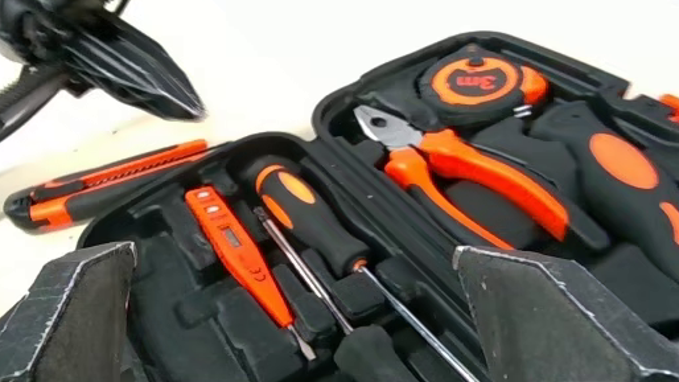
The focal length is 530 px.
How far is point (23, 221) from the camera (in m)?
0.32
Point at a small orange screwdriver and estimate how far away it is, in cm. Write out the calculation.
Pixel: (234, 246)
Endpoints: (239, 283), (267, 265)
Apparent span = √((267 − 239)² + (283 − 265)²) = 33 px
Actual span ≈ 1.6 cm
Distance from the camera = focal length × actual span ÷ apparent span = 530 × 1.6 ÷ 33 = 25.7 cm
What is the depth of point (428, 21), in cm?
39.0
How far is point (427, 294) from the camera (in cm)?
21.9
